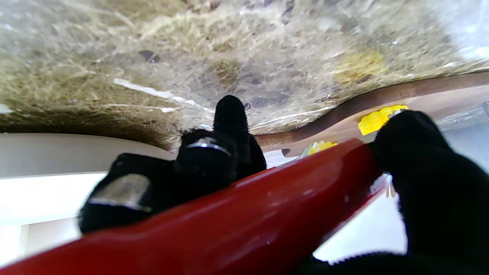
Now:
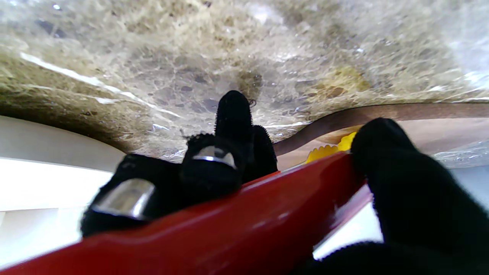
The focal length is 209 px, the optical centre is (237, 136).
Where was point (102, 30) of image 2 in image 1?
[192, 52]
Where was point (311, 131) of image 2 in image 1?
[336, 114]
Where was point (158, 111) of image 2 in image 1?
[209, 113]
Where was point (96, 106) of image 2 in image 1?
[158, 115]
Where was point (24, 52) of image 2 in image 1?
[117, 78]
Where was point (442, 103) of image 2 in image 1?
[452, 76]
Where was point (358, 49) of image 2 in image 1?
[394, 41]
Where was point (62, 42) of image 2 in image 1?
[154, 65]
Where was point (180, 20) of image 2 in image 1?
[259, 37]
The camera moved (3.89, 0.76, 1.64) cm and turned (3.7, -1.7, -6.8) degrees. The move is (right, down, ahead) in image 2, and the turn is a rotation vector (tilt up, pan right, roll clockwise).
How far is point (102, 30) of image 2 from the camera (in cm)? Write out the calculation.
In image 1: (192, 52)
Lens distortion: small
Corrected for the turn = (192, 52) rotated by (-3.7, 1.7, 6.8) degrees = (209, 63)
Parallax in x = 209 - 102 = 107 px
Pixels from centre = 209 - 237 = -28 px
Depth = (focal length * move right - pixels from centre * move ahead) / parallax = (209 * 3.89 - (-28) * 1.64) / 107 = (813.01 - (-45.92)) / 107 = 858.93 / 107 = 8.0 cm
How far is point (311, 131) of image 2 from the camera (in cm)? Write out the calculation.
In image 1: (336, 114)
Lens distortion: small
Corrected for the turn = (336, 114) rotated by (-3.7, 1.7, 6.8) degrees = (345, 140)
Parallax in x = 345 - 311 = 34 px
Pixels from centre = 345 - 237 = 108 px
Depth = (focal length * move right - pixels from centre * move ahead) / parallax = (209 * 3.89 - 108 * 1.64) / 34 = (813.01 - 177.12) / 34 = 635.89 / 34 = 18.7 cm
